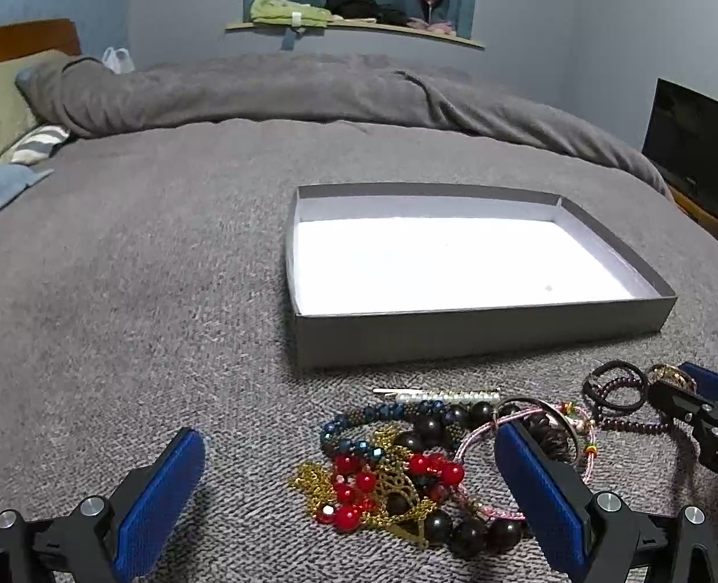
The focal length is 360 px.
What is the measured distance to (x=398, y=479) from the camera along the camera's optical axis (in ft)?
0.392

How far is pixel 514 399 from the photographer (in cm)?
16.5

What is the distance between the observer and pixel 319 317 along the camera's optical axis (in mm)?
163

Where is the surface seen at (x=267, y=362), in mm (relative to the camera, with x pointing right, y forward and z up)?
(-50, 190, -38)

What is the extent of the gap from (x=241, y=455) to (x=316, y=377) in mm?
59

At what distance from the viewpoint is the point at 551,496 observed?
0.068 meters

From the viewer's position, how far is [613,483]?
124 millimetres

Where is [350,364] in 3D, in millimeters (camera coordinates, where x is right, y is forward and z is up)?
(-4, 184, -38)

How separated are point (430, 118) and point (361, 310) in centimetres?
64.5

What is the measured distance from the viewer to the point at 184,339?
19.6 centimetres

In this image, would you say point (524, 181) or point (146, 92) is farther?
point (146, 92)

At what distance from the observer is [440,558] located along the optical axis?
104mm

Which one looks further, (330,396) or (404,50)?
(404,50)

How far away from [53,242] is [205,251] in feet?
0.703

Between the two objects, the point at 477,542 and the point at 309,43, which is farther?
the point at 309,43

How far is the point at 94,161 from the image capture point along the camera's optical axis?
52.5 centimetres

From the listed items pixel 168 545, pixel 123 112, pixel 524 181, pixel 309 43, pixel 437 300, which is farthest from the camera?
pixel 309 43

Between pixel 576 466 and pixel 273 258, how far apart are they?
0.811 feet

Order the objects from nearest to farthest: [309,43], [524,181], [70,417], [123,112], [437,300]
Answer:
[70,417]
[437,300]
[524,181]
[123,112]
[309,43]

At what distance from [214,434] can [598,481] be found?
184mm

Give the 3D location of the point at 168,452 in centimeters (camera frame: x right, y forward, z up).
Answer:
(-5.6, 8.6, -4.6)

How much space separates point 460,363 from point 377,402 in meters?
0.054

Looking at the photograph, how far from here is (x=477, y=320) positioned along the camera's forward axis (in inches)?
6.93
